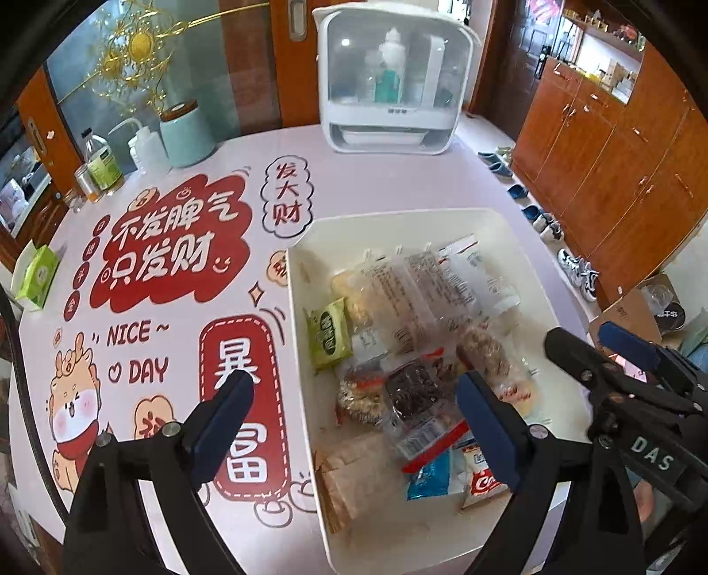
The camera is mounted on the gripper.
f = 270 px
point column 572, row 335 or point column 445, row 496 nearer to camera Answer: Point column 572, row 335 is the nearer one.
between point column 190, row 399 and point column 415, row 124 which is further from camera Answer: Point column 415, row 124, it's more distant.
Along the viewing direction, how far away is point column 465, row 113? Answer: I'd estimate 227.1 cm.
